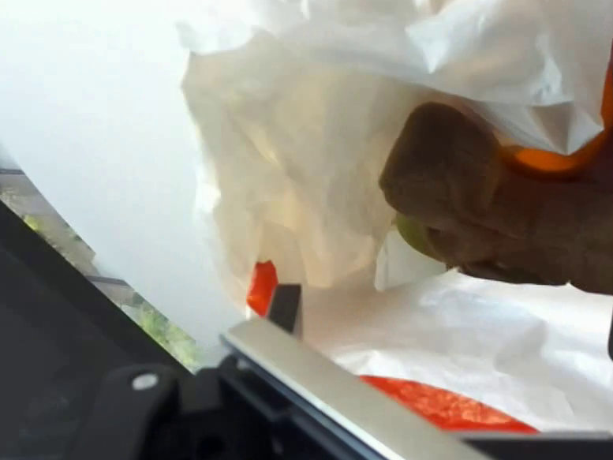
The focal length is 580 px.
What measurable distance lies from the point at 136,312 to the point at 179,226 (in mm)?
759

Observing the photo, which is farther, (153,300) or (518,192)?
(153,300)

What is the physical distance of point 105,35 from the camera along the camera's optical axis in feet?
1.299

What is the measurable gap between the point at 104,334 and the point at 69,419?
163 mm

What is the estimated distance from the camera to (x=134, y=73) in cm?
41.1

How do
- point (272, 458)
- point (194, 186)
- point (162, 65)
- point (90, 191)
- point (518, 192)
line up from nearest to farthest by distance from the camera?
point (272, 458), point (518, 192), point (162, 65), point (194, 186), point (90, 191)

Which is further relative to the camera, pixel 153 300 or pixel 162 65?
pixel 153 300

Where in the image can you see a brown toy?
(592, 231)

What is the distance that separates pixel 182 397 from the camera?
0.108 meters

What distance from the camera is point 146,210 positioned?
0.532 m

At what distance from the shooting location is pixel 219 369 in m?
0.113

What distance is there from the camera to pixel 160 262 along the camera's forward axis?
1.943ft

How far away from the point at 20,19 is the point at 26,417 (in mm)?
864

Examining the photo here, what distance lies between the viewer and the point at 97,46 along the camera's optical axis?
0.407m

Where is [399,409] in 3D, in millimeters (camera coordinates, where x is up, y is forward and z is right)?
(-28, 89, 14)

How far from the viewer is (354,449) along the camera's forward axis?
0.271ft

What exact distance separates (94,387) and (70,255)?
257mm

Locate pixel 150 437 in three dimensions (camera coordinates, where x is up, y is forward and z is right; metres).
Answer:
(-0.032, 0.093, -0.024)
